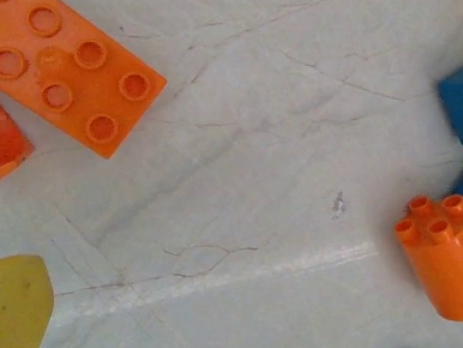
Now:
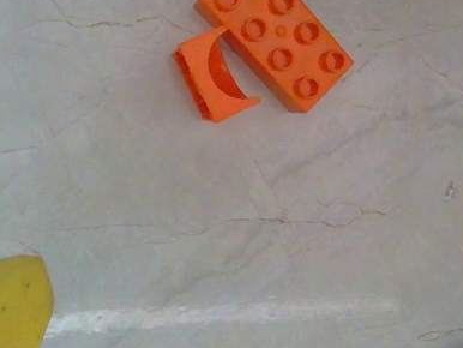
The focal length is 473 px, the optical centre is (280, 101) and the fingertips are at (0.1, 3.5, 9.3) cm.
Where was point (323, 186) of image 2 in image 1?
[169, 232]
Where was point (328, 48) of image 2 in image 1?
[121, 71]
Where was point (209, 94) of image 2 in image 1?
out of view
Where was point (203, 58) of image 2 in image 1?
out of view
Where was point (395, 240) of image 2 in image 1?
[275, 275]
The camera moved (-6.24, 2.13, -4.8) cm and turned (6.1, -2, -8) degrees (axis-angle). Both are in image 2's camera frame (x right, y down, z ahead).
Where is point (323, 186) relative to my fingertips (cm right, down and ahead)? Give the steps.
In image 1: (169, 232)
Lens distortion: small
Corrected for the turn = (169, 232) rotated by (-6.1, 2, 8) degrees = (162, 270)
Parallax in x = 162 - 323 = -161 px
Pixels from centre = 162 - 280 = -118 px
Depth = (focal length * move right - pixels from centre * move ahead) / parallax = (473 * (-6.24) - (-118) * (-4.8)) / (-161) = (-2951.52 - 566.4) / (-161) = -3517.92 / (-161) = 21.9 cm
Right of the camera = (x - centre x) * depth / focal length = (323 - 280) * 21.9 / 473 = 2.0 cm
Down from the camera = (y - centre y) * depth / focal length = (186 - 101) * 21.9 / 473 = 3.9 cm
From the fingertips = (right, down, depth) - fingertips = (2.0, 3.9, 21.9) - (0.1, 3.5, 9.3) = (1.9, 0.4, 12.6) cm
If I closed now, would that point be between the fingertips? no
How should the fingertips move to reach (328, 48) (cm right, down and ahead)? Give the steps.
In image 1: (121, 71)
Lens distortion: small
Corrected for the turn = (121, 71) rotated by (-6.1, 2, 8) degrees = (142, 101)
Parallax in x = 142 - 328 = -186 px
Pixels from centre = 142 - 280 = -138 px
Depth = (focal length * move right - pixels from centre * move ahead) / parallax = (473 * (-6.24) - (-138) * (-4.8)) / (-186) = (-2951.52 - 662.4) / (-186) = -3613.92 / (-186) = 19.4 cm
Right of the camera = (x - centre x) * depth / focal length = (328 - 280) * 19.4 / 473 = 2.0 cm
Down from the camera = (y - centre y) * depth / focal length = (48 - 101) * 19.4 / 473 = -2.2 cm
From the fingertips = (right, down, depth) - fingertips = (2.0, -2.2, 19.4) - (0.1, 3.5, 9.3) = (1.9, -5.7, 10.1) cm
If I closed now, would that point be between the fingertips? no
